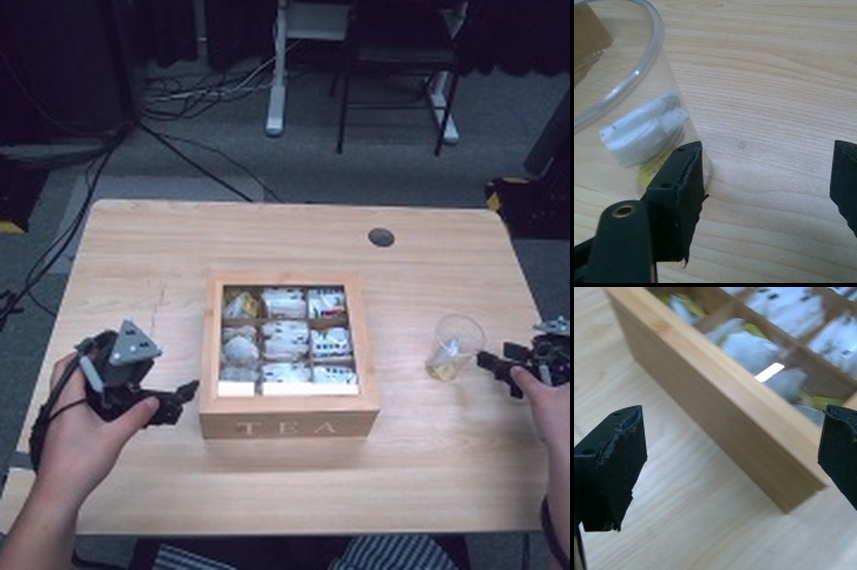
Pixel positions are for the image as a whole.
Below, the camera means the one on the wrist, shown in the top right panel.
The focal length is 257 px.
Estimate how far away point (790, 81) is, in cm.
18.5
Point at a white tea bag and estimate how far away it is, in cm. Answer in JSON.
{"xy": [644, 130], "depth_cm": 11.5}
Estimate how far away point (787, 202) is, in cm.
14.0
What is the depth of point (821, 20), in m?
0.21
